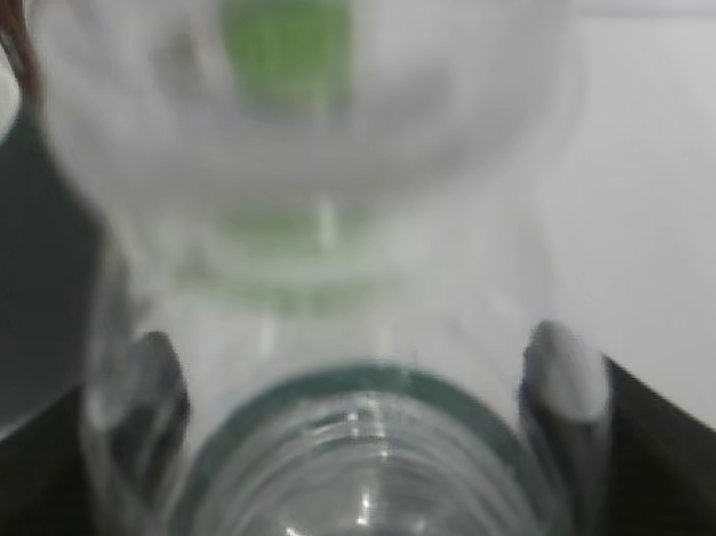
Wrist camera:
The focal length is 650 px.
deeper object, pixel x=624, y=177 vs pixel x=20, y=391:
pixel x=624, y=177
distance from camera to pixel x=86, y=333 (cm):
22.1
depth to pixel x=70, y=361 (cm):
21.2
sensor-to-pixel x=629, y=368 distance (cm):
19.5
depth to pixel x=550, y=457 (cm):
11.2
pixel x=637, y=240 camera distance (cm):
22.8
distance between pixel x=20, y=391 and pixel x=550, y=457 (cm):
16.0
